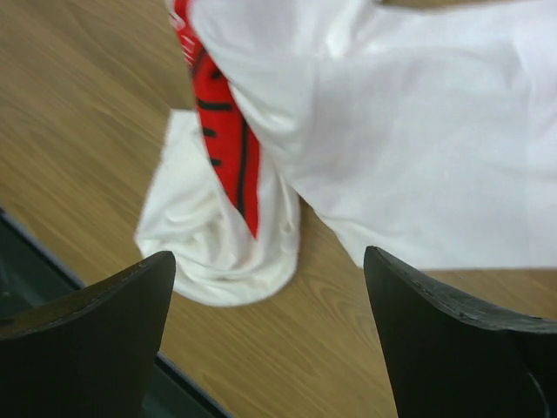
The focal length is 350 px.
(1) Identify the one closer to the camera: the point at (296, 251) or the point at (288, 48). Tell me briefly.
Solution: It looks like the point at (288, 48) is nearer.
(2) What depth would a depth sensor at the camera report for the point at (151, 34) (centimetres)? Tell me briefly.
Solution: 29.5 cm or so.
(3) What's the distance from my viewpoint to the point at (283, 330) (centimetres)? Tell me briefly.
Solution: 32.4 cm or so.
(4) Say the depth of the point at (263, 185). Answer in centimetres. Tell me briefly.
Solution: It's about 26.6 cm away.
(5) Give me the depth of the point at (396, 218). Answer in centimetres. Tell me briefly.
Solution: Around 26.8 cm.
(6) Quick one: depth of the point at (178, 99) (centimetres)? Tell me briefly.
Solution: About 30.2 cm from the camera.
